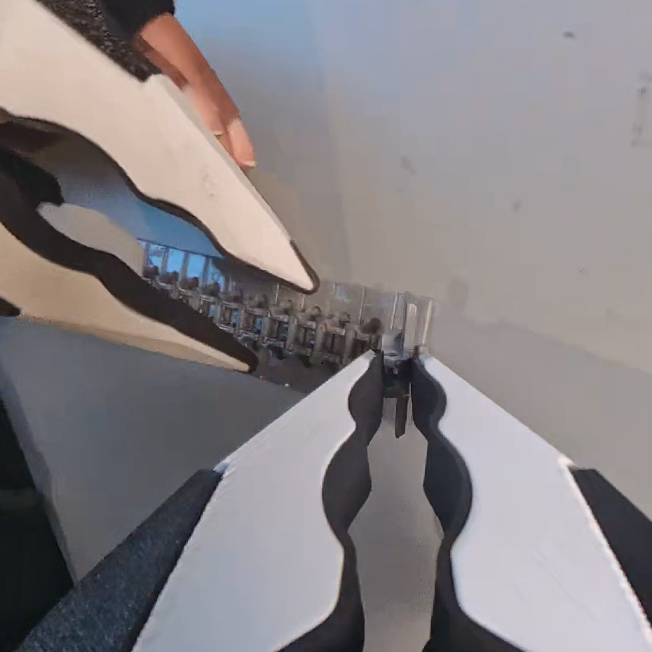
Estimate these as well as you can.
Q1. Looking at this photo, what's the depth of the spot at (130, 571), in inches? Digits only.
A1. 3.0

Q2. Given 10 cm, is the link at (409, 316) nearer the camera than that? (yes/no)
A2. No.

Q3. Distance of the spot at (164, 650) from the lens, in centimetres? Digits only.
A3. 6.5

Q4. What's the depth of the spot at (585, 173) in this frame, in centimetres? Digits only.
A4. 14.3

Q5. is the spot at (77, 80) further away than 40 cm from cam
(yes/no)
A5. No.

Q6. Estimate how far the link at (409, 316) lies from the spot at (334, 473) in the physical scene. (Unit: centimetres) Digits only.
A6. 7.6

